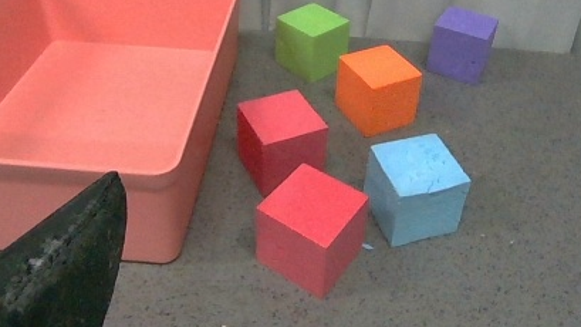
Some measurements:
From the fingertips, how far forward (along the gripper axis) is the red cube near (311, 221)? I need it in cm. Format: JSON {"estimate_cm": 21.6}
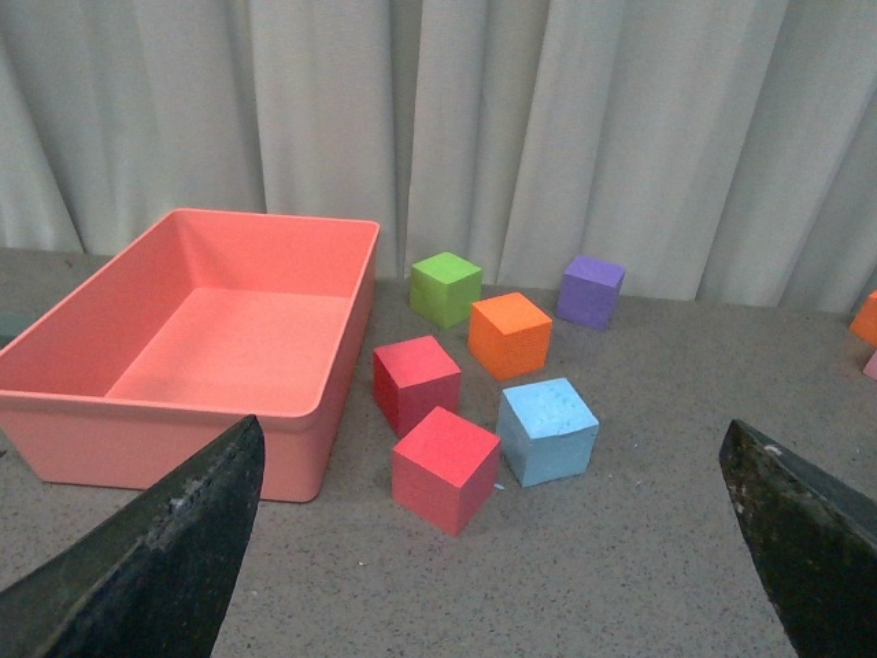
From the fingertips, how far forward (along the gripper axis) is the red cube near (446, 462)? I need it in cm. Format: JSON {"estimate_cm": 21.6}
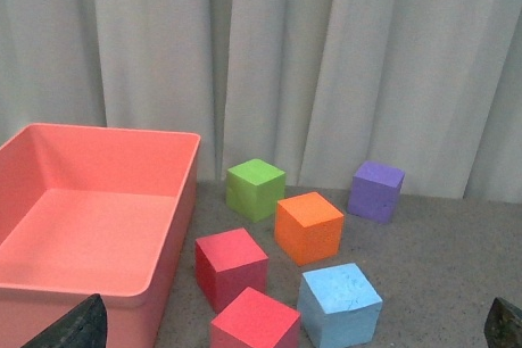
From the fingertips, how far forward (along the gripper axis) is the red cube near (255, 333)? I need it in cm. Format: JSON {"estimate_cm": 21.6}
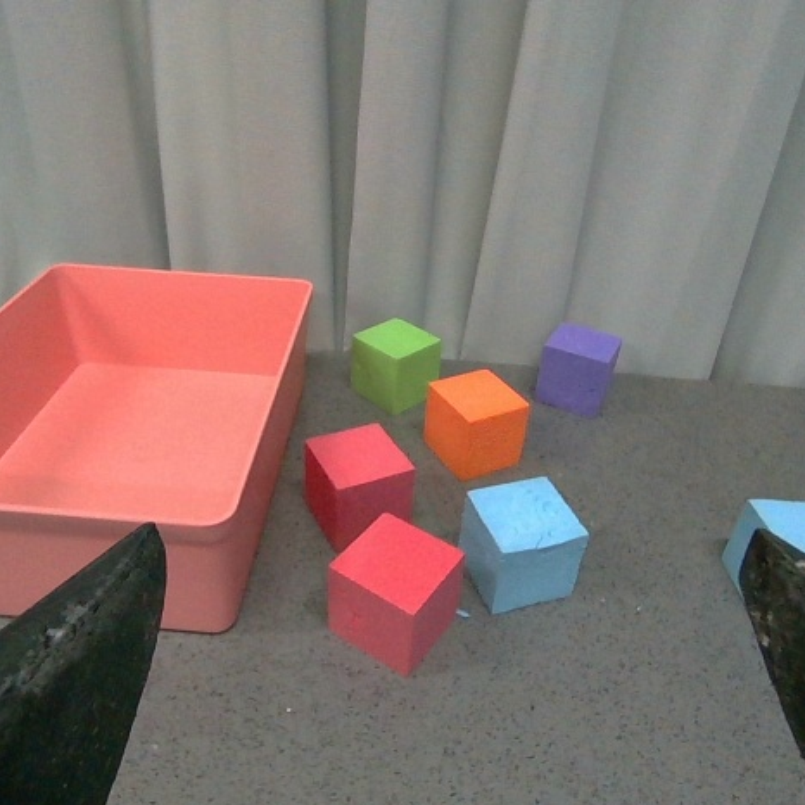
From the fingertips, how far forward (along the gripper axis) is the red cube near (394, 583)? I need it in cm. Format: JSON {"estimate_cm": 21.6}
